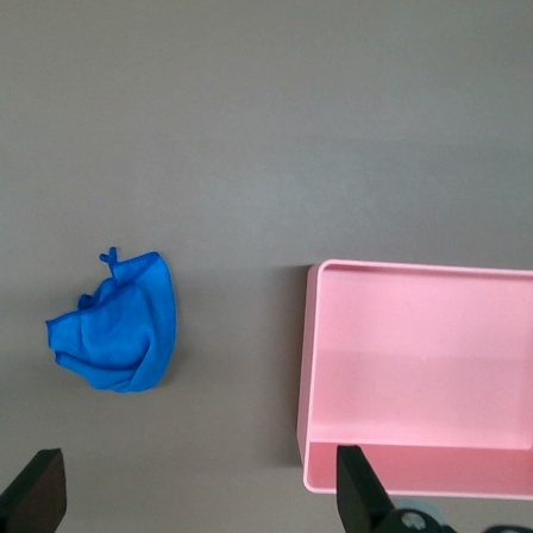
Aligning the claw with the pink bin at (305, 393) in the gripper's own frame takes 10 cm to the right and 10 cm down.
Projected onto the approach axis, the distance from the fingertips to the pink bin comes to 34 cm.
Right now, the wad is 37 cm from the gripper tips.
